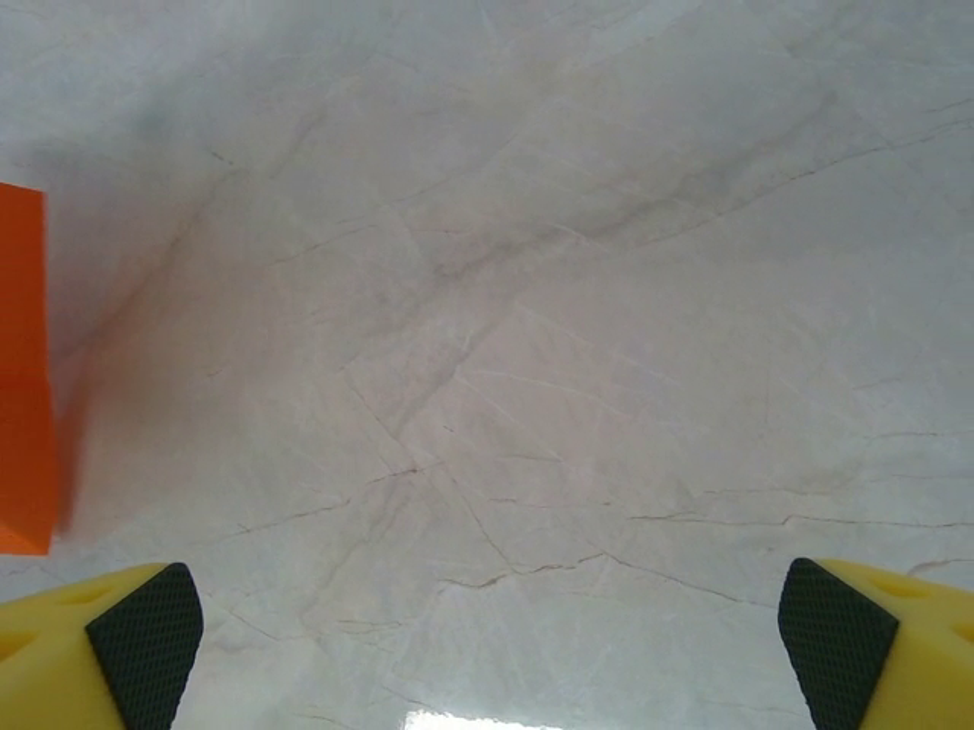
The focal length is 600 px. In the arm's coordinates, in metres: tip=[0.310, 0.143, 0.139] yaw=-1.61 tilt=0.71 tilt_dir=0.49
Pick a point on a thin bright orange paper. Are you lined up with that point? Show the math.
Thin bright orange paper: at (28, 447)
Spot straight below the gripper: (635, 511)
Gap right in the picture: about -0.332 m
Gap up in the picture: about 0.026 m
Picture right, in the arm's axes = (cos(yaw), sin(yaw)) = (cos(-1.61), sin(-1.61)) = (-0.039, -0.999)
Picture up, in the arm's axes = (-sin(yaw), cos(yaw)) = (0.999, -0.039)
Move = gap right * picture right + gap up * picture up = -0.332 * (-0.039, -0.999) + 0.026 * (0.999, -0.039) = (0.039, 0.331) m
New position = tip + move = (0.310, 0.143) + (0.039, 0.331) = (0.349, 0.474) m
Distance to move = sqrt(0.039^2 + 0.331^2) = 0.333 m
Lined up (within 0.02 m)? 0.333 >= 0.02, so no
